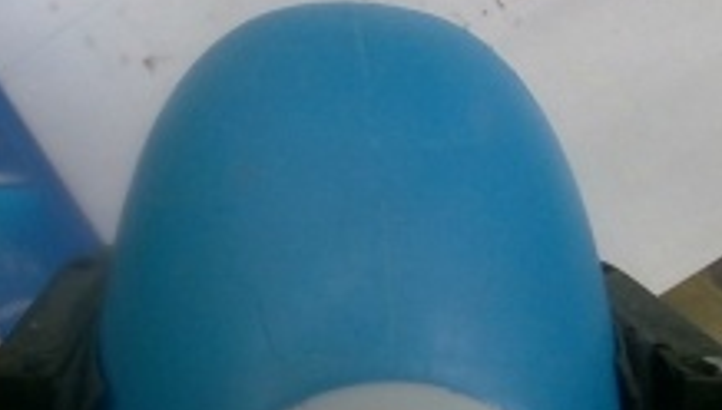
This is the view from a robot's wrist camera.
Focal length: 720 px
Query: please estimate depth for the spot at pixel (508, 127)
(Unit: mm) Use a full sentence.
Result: Looking through the camera, the spot at pixel (508, 127) is about 94 mm away.
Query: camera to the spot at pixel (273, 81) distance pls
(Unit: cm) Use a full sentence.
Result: From the viewpoint of this photo, the spot at pixel (273, 81) is 8.8 cm away.
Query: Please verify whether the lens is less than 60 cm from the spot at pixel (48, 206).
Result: Yes.
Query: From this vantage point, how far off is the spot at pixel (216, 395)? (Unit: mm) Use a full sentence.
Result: The distance between the lens and the spot at pixel (216, 395) is 72 mm.
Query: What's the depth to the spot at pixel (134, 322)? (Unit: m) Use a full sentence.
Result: The z-distance from the camera to the spot at pixel (134, 322) is 0.079 m.
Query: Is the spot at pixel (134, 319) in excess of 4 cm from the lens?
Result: Yes.
